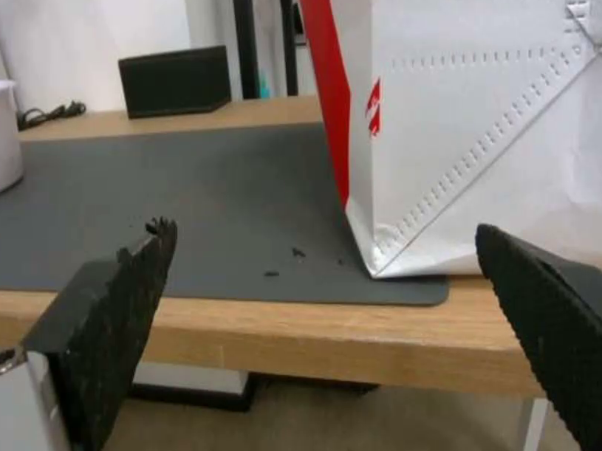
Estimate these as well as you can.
The scene depth at the point at (426,443) is 41 in.
Seen from the camera, the point at (529,54) lies at a depth of 7 in.
The estimated depth of the point at (476,324) from the camera is 8 in.
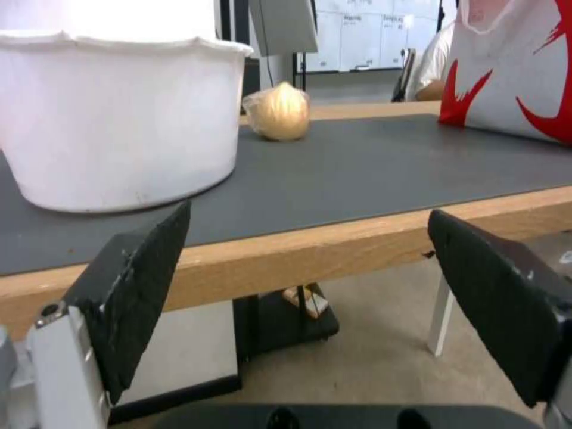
The scene depth at the point at (376,256) is 9 in.
Seen from the camera, the point at (199,257) lies at a depth of 8 in.
The estimated depth of the point at (507,317) from the camera is 3 in.
